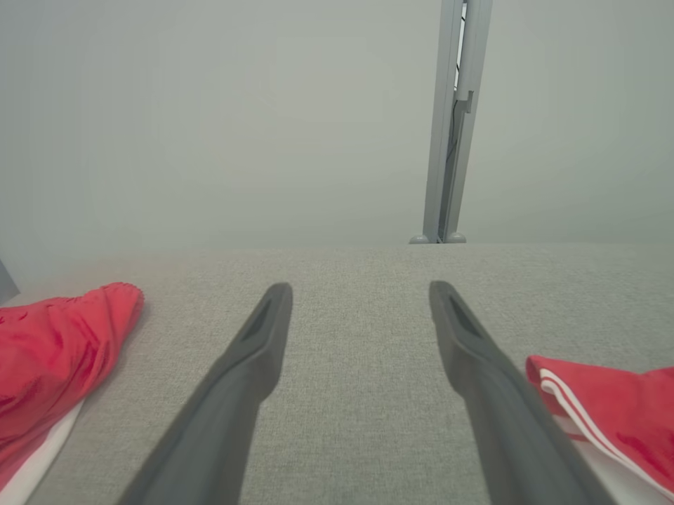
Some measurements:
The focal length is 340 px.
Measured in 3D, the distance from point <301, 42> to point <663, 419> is 23.8 in.
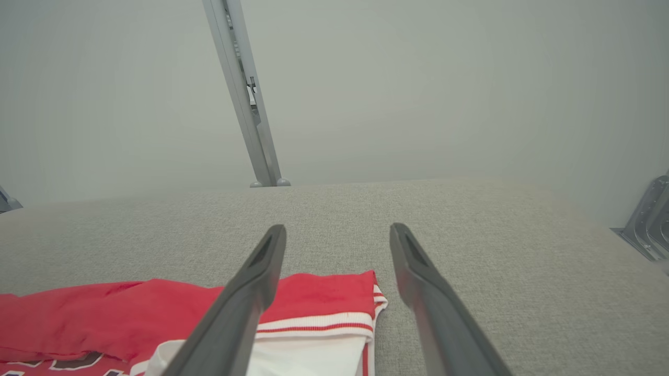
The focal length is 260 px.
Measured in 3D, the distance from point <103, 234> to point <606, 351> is 20.4 in.
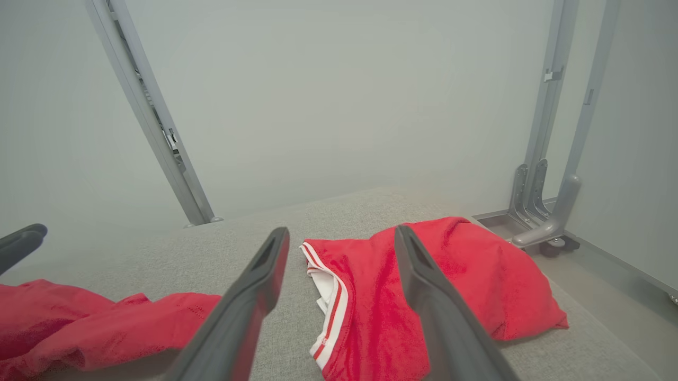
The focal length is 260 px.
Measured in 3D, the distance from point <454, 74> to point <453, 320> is 29.5 in.
